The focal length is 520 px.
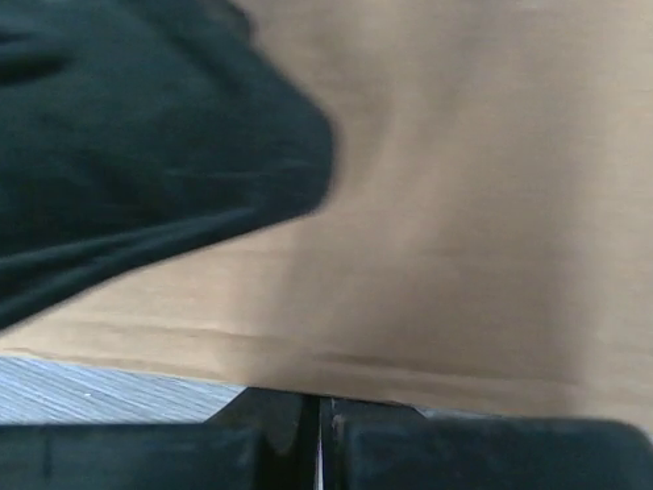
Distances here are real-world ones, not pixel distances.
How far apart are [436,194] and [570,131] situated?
32 millimetres

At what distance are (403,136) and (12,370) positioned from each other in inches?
6.72

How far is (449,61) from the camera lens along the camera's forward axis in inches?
4.41

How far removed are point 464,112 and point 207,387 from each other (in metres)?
0.11

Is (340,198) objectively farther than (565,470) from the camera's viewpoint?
Yes

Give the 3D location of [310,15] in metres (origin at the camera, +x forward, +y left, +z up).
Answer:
(0.115, 0.004, 0.050)

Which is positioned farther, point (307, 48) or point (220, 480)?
point (307, 48)

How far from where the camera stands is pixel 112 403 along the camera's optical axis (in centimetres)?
17.7

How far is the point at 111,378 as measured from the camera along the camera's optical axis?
6.91 inches

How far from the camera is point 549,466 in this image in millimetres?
32

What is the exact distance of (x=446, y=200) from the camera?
0.382 feet

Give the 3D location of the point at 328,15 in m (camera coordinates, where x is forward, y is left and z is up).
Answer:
(0.114, 0.000, 0.050)

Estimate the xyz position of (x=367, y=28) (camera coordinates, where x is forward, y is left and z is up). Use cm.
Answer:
(11.3, -0.9, 4.7)

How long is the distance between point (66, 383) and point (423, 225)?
14.3cm

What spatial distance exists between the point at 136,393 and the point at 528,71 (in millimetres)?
152

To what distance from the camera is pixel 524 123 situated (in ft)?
0.37

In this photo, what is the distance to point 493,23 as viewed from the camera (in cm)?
11.0

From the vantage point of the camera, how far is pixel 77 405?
183 millimetres

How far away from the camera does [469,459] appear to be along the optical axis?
0.106 ft

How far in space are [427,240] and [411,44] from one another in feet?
0.14

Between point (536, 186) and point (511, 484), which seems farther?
point (536, 186)
